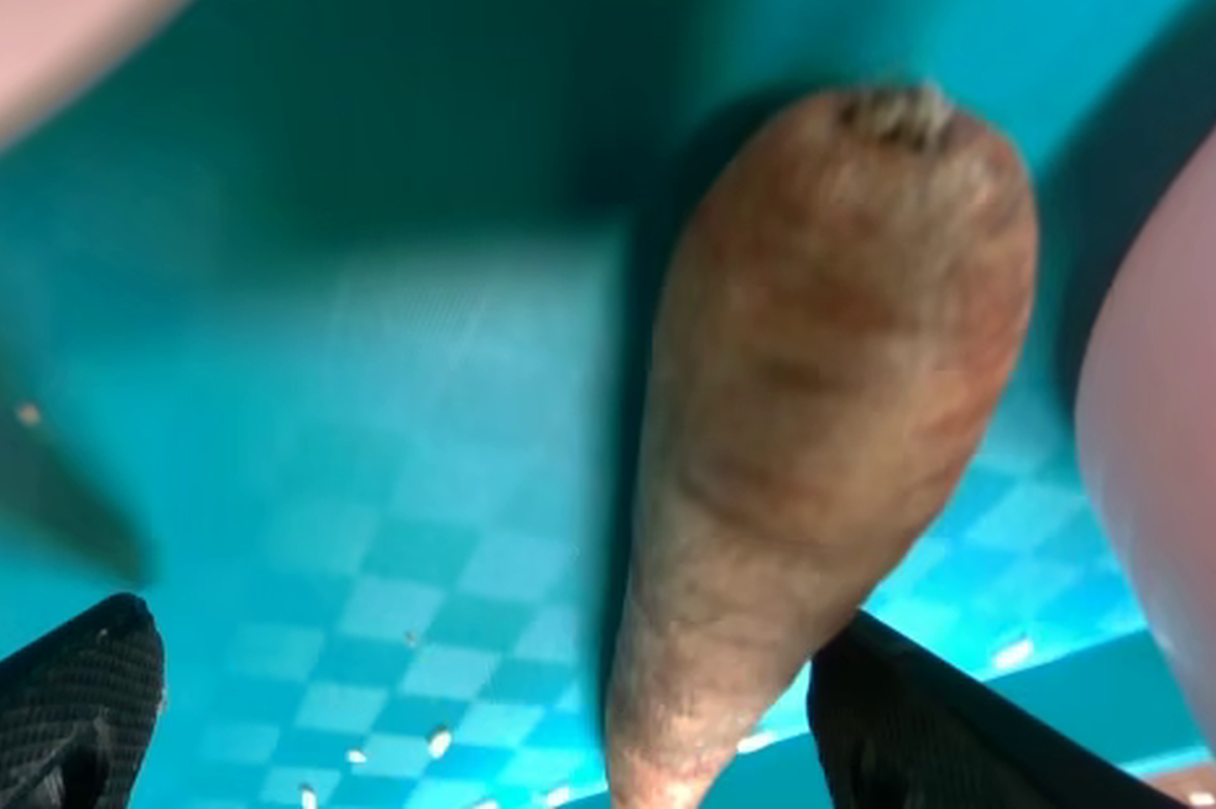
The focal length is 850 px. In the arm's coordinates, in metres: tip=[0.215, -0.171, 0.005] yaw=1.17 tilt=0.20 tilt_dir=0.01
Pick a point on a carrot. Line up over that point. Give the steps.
Carrot: at (841, 317)
Spot straight below the gripper: (473, 555)
Error right in the picture ≈ 0.022 m
Error up in the picture ≈ 0.053 m
Picture right, in the arm's axes = (cos(yaw), sin(yaw)) = (cos(1.17), sin(1.17)) = (0.390, 0.921)
Picture up, in the arm's axes = (-sin(yaw), cos(yaw)) = (-0.921, 0.390)
Move = error right * picture right + error up * picture up = 0.022 * (0.390, 0.921) + 0.053 * (-0.921, 0.390) = (-0.040, 0.041) m
Target = tip + move = (0.215, -0.171) + (-0.040, 0.041) = (0.175, -0.130) m
Length of the move = sqrt((-0.040)^2 + 0.041^2) = 0.057 m
Already lined up (within 0.02 m)? 0.057 >= 0.02, so no
